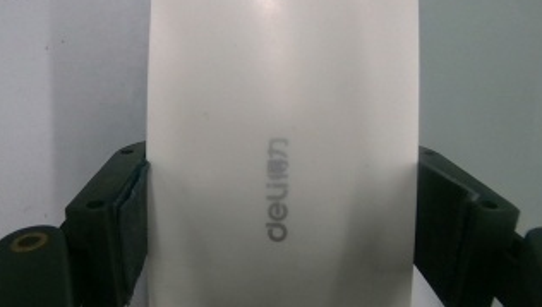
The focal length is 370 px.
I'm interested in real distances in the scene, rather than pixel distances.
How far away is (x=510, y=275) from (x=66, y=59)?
0.147m

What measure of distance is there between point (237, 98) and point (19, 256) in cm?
5.1

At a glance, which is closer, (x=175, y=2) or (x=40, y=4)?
(x=175, y=2)

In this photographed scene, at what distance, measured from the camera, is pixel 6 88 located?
0.122 meters

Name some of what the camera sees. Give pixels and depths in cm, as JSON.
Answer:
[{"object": "white oblong eraser", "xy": [283, 105], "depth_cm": 8.3}]

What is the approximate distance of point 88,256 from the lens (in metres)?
0.066

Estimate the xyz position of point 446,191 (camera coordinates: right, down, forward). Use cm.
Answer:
(3.7, 0.8, 8.1)

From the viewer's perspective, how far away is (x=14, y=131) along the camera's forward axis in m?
0.119

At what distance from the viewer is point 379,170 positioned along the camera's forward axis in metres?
0.086

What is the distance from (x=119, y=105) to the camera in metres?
0.135

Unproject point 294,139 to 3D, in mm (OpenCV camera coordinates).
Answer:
(5, -3, 83)

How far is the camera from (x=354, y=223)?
0.280ft

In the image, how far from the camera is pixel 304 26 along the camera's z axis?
0.084 m

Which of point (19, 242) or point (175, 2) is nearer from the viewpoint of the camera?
point (19, 242)

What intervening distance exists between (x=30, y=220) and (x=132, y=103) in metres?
0.053

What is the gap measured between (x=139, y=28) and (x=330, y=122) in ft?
0.332

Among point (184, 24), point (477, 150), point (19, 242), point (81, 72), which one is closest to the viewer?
point (19, 242)

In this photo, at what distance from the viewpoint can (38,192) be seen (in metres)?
0.117
